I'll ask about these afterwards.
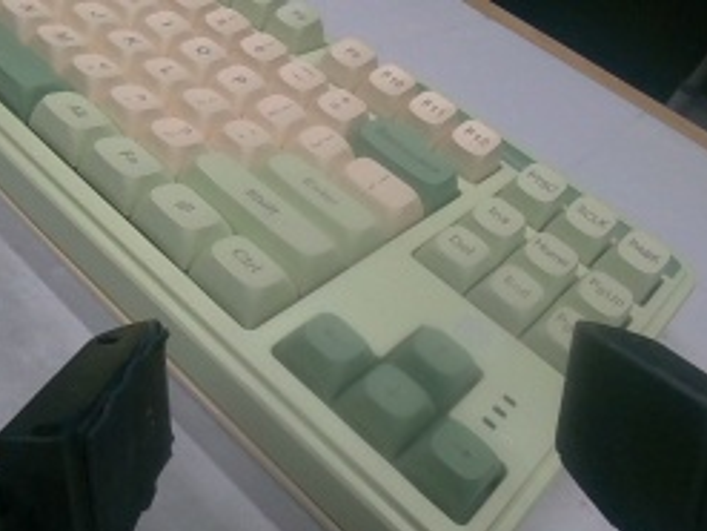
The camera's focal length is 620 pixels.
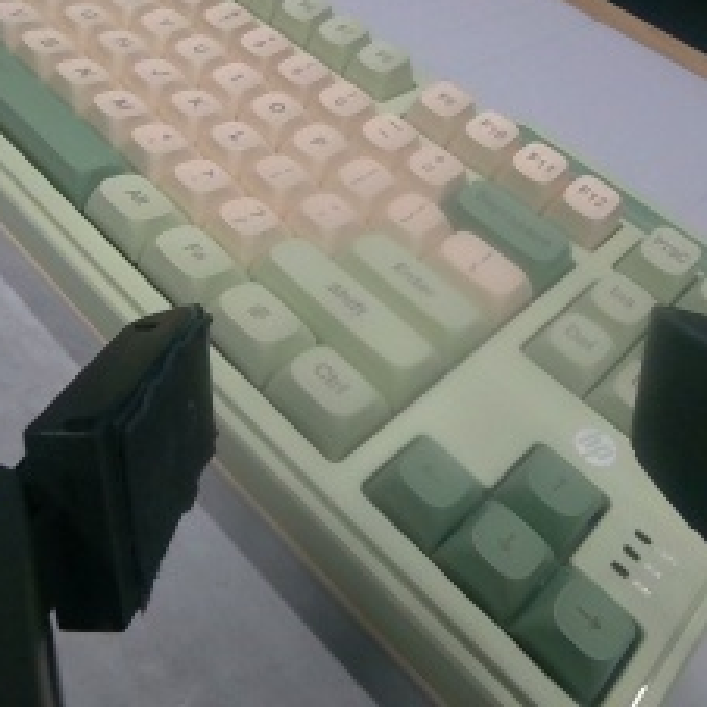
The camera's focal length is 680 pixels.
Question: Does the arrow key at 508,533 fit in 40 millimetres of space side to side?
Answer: yep

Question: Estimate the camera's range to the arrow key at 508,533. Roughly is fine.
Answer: about 129 millimetres

